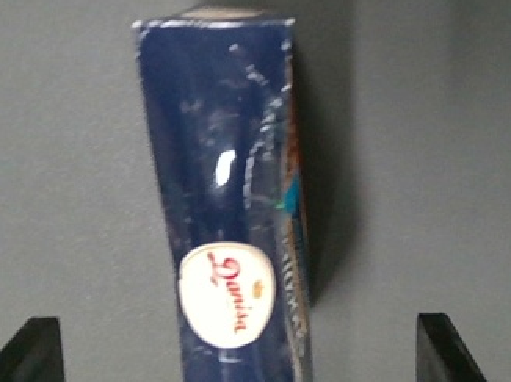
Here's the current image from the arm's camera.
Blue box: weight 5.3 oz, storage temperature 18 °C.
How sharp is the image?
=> Somewhat blurry and grainy.
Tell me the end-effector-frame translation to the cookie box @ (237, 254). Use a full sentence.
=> Seen from the gripper's frame, the fingertips reach the cookie box @ (237, 254) by moving 0.2 centimetres to the right, 2.3 centimetres up and 1.5 centimetres back.
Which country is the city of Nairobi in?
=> Nairobi is in Kenya.
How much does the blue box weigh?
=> The blue box weighs 5.3 oz.
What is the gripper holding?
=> The gripper isn't holding anything; its jaws are open.
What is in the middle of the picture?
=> It is a dark blue box with a white oval label.
